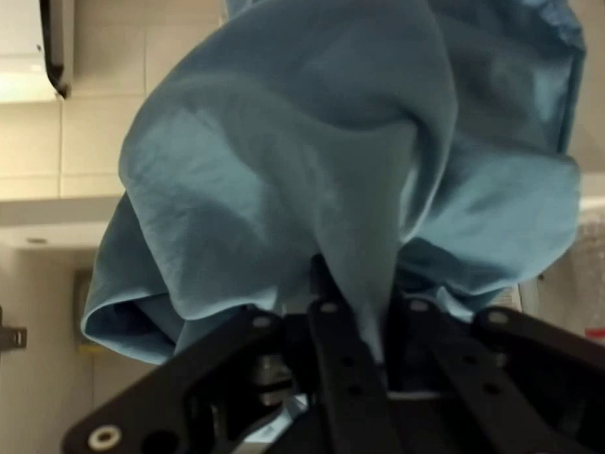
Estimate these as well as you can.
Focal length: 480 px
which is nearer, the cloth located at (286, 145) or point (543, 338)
Point (543, 338)
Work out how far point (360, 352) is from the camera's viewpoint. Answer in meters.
0.101 meters
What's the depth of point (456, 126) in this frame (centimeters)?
15.5 centimeters
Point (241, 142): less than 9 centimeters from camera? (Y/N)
N
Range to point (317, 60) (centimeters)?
15.3 centimeters
